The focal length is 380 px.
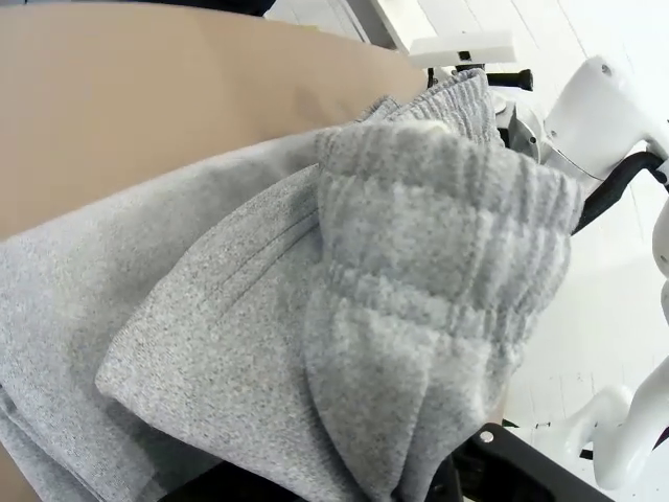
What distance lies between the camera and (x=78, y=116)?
13.1 cm

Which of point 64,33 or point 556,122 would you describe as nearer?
point 64,33

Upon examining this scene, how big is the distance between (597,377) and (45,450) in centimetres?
215.0

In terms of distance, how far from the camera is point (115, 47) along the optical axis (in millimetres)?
151

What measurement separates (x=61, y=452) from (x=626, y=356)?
2.103 meters

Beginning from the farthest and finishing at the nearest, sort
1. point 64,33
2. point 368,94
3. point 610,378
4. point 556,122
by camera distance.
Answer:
point 610,378 > point 368,94 > point 556,122 > point 64,33

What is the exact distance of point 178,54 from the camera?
184 millimetres

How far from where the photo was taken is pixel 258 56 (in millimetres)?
244

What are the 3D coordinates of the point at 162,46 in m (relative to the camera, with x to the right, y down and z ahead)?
(-0.096, -0.118, 0.176)

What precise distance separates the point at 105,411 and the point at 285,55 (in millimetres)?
273

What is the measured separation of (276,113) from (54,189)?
160 millimetres

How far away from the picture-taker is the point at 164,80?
173mm

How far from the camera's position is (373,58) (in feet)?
1.421

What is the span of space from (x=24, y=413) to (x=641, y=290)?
193.7 cm

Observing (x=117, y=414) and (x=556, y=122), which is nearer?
(x=117, y=414)

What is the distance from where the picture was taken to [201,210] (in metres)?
0.175

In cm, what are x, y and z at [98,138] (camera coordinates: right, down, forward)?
(-10.3, -5.1, 13.8)

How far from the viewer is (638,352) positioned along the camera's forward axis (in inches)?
54.84

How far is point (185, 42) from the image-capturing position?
19.1 centimetres

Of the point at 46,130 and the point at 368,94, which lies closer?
the point at 46,130

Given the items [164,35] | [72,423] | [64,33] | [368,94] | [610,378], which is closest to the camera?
[72,423]

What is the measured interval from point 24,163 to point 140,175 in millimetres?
55

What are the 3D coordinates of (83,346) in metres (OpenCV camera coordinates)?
(-0.091, 0.033, 0.114)
